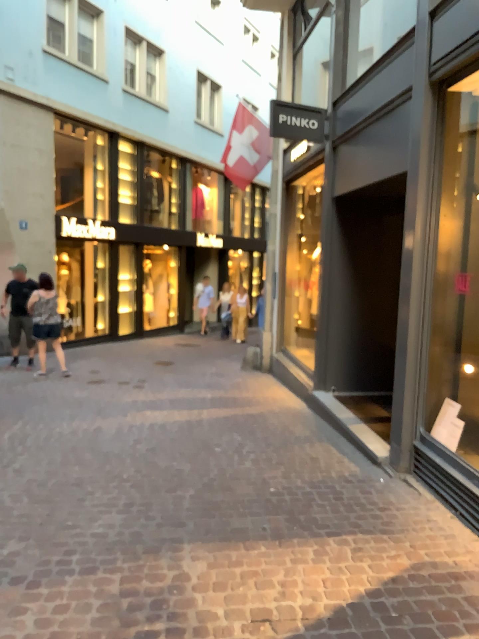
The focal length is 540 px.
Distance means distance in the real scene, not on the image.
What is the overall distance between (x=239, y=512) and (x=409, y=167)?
267 cm

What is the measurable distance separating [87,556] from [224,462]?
1.68 m

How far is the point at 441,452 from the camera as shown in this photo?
3605 mm

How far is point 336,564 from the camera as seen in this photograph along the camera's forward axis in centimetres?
261

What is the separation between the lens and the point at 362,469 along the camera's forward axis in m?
4.06

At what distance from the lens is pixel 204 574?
99.2 inches

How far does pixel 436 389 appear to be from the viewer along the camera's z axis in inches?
157

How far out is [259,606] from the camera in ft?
7.42

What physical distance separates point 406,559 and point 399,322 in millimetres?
1842

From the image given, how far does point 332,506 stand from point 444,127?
267 centimetres

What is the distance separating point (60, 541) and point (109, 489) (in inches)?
30.2

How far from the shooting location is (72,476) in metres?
3.84

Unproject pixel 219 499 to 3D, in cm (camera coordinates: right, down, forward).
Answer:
(-12, 120, 346)

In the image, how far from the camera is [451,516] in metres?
3.22

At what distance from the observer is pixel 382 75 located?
4.70 m

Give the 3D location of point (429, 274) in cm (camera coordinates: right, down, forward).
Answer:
(136, -27, 386)

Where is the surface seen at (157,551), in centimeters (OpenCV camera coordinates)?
(-41, 121, 273)
